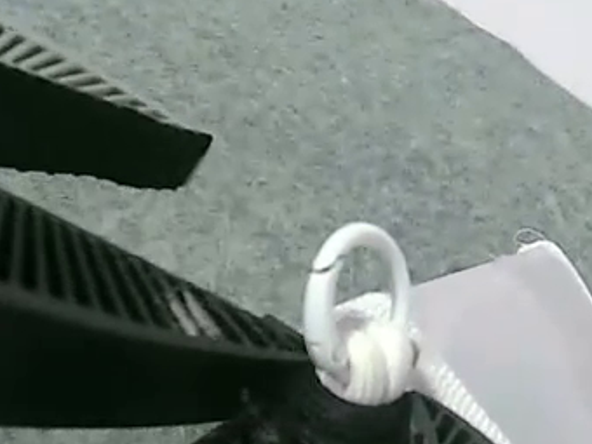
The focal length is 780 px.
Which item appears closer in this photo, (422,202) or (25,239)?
(25,239)

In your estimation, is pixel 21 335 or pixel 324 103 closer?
pixel 21 335

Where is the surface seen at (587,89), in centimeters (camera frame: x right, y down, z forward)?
(18.1, -8.3, 47.5)

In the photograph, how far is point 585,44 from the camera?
466 mm

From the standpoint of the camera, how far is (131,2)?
0.436 metres

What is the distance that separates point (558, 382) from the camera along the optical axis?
0.283 metres

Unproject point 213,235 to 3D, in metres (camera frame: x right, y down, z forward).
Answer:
(-0.034, 0.006, 0.331)

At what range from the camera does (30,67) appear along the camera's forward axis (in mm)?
154

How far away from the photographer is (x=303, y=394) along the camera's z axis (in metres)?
0.119

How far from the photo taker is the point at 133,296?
0.371 ft

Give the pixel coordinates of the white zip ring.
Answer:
[359, 291]

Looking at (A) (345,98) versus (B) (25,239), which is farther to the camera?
(A) (345,98)

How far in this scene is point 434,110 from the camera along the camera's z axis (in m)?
0.423

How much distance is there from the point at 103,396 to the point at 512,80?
1.304 feet

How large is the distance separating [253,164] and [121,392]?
0.856 ft

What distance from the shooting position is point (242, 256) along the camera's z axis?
326 mm

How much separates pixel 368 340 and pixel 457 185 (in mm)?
271

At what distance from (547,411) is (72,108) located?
0.195 metres
